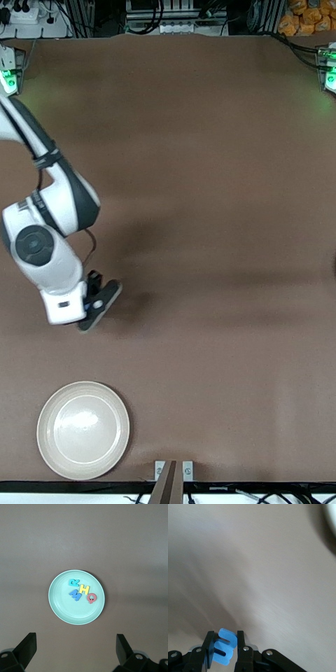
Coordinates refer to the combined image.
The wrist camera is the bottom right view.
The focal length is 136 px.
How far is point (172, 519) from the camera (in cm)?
16.0
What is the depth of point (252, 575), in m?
0.164
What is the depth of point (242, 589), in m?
0.164
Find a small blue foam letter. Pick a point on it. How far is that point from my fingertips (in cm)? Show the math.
Where the fingertips would meet: at (225, 637), depth: about 16.4 cm
Small blue foam letter: at (225, 649), depth: about 15.3 cm
Forward = object depth - fingertip depth = 15.3 - 16.4 = -1.1 cm
Right of the fingertips: about 0.0 cm
Down from the fingertips: about 1.0 cm
Straight-line distance = sqrt(forward^2 + right^2 + down^2) = sqrt((-1.1)^2 + 0.0^2 + 1.0^2) = 1.5 cm
